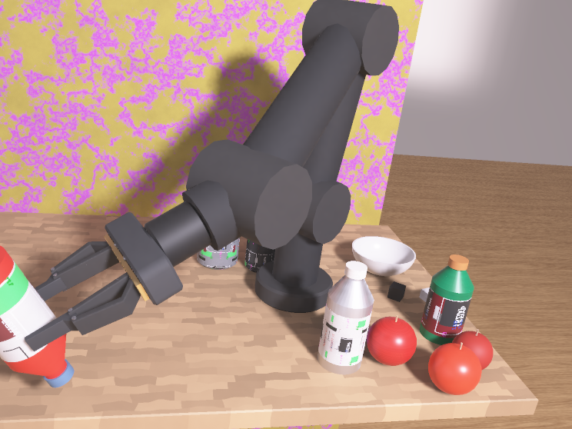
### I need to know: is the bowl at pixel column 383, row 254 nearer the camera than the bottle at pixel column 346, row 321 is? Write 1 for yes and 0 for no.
0

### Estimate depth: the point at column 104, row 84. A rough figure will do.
46 in

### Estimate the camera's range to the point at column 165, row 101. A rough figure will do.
48 in

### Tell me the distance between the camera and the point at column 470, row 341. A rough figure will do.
32 in

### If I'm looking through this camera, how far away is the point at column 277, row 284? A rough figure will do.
37 in

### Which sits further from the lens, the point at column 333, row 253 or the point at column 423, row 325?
The point at column 333, row 253

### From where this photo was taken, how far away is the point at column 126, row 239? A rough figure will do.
24 in

